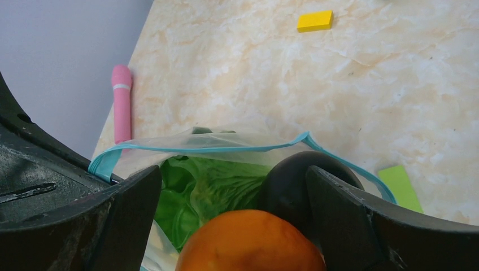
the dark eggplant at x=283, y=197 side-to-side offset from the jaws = right: 3.1 centimetres
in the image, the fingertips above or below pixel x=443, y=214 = above
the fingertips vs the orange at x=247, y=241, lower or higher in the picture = higher
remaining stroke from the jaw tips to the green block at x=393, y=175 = 5.4 centimetres
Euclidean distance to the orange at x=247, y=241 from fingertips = 4.8 centimetres
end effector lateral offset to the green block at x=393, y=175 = right: 16.7 centimetres
